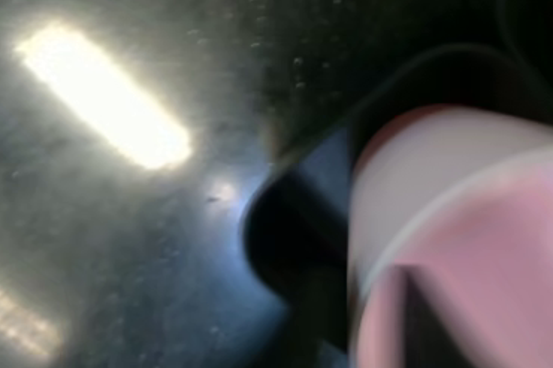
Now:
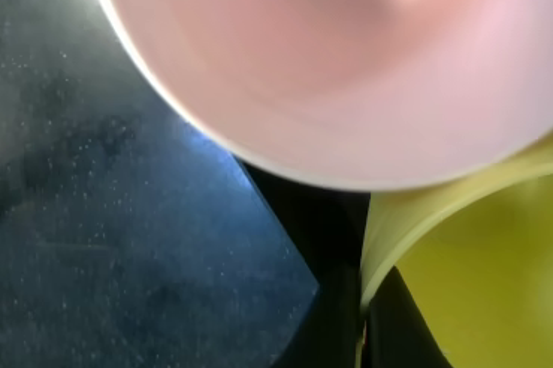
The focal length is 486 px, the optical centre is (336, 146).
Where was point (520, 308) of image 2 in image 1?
out of view
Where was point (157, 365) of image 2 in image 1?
out of view
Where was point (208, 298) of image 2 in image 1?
out of view
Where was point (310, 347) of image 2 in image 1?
on the gripper
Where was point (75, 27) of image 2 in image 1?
[218, 319]
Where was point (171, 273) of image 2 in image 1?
out of view
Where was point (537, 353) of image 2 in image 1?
out of view
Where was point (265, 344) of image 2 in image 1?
out of view
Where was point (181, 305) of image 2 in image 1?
out of view
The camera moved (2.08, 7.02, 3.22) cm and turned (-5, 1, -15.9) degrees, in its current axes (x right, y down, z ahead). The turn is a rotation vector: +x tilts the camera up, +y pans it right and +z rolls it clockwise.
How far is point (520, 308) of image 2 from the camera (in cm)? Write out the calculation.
Match in image 1: out of view, so can't triangulate
Depth by eye ≈ 13.7 cm
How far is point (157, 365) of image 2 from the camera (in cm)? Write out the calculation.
Match in image 1: out of view, so can't triangulate
Depth by eye ≈ 20.4 cm
